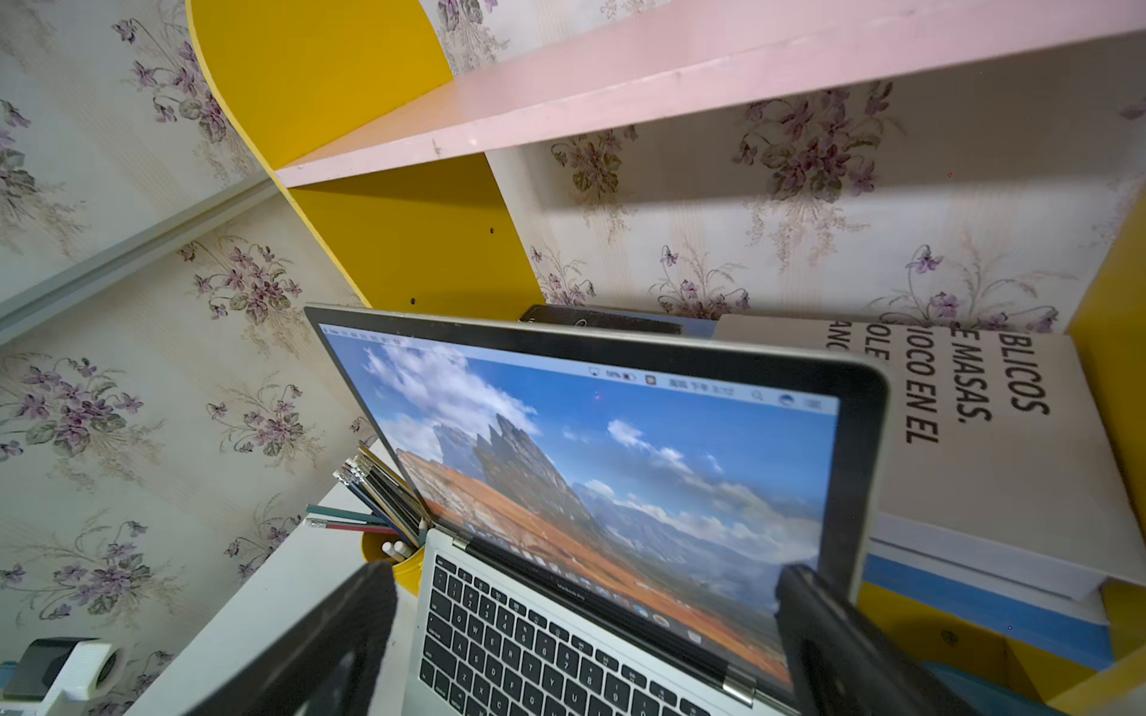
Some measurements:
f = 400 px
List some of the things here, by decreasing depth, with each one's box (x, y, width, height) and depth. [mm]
1. yellow pencil cup: [361, 533, 63, 64]; 389 mm
2. white book: [714, 314, 432, 286]; 218 mm
3. silver laptop: [306, 306, 582, 410]; 192 mm

